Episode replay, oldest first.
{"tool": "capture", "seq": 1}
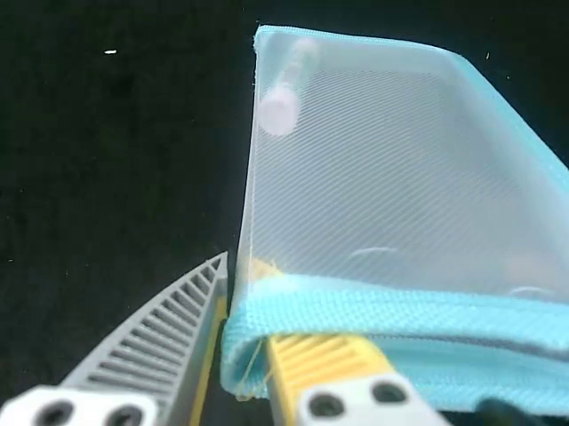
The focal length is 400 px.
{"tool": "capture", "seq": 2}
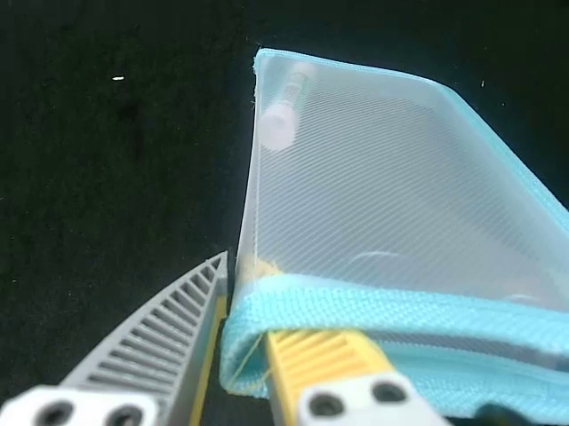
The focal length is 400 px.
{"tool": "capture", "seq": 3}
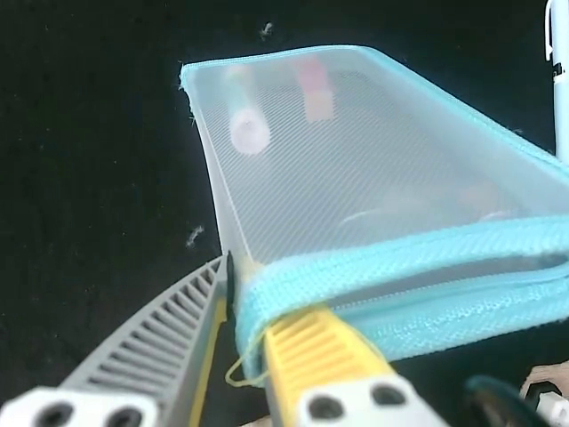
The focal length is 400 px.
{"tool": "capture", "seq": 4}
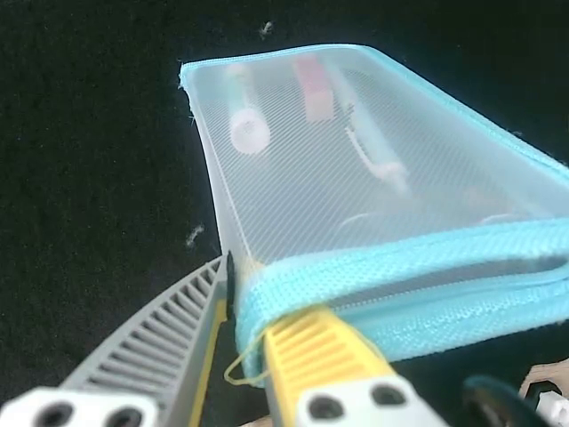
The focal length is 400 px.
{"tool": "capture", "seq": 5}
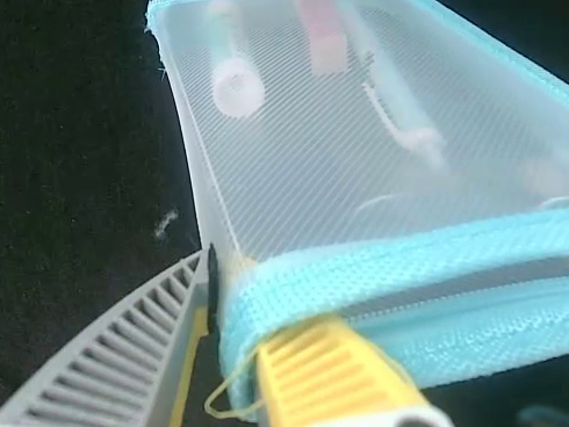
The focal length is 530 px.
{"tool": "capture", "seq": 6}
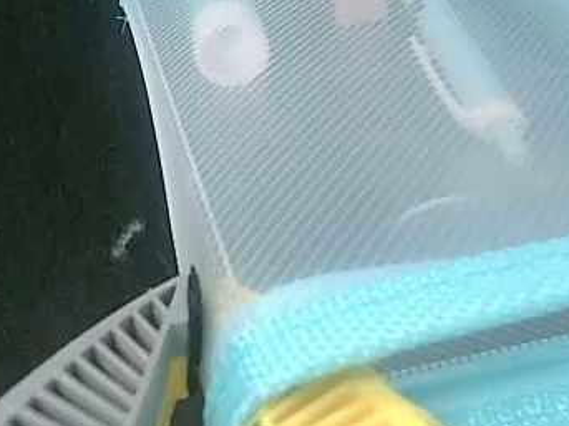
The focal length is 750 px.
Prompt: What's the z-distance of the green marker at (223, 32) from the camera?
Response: Approx. 224 mm

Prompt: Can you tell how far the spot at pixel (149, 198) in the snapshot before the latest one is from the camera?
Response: Approx. 274 mm

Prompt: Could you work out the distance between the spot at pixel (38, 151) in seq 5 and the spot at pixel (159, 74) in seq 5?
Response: Approx. 75 mm

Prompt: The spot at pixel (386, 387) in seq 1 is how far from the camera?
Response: Approx. 77 mm

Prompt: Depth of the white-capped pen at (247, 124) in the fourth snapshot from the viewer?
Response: Approx. 231 mm

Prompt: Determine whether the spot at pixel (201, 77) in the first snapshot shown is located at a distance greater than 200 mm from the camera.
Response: Yes

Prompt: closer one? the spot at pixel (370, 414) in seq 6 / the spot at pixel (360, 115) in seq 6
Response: The spot at pixel (370, 414) in seq 6

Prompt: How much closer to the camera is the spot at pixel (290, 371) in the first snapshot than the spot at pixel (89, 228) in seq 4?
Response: 189 mm

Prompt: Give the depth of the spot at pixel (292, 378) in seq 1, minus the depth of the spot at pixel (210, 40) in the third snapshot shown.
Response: -203 mm

